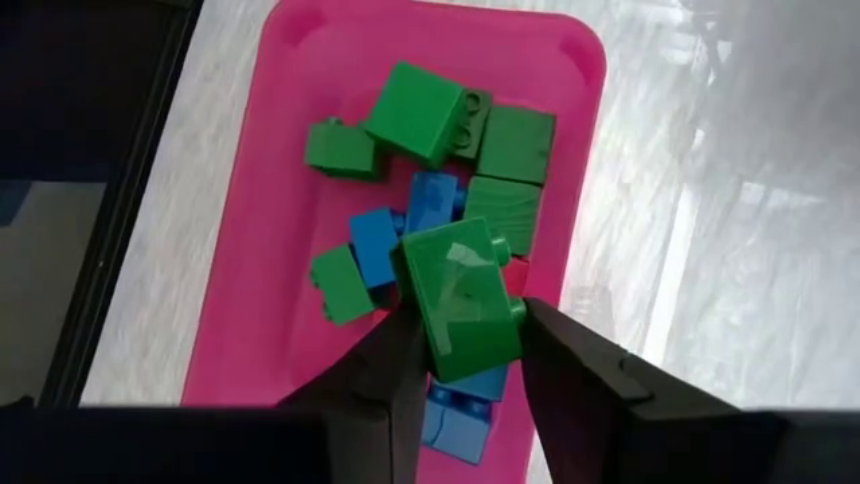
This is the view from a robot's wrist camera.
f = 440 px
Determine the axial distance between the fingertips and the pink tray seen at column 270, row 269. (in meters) 0.098 meters.
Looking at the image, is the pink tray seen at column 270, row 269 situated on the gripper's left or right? I'm going with left.
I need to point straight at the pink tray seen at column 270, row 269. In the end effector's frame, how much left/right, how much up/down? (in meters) You'd move 0.087 meters left and 0.031 meters down.
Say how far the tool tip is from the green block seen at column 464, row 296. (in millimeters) 20 millimeters in a straight line.
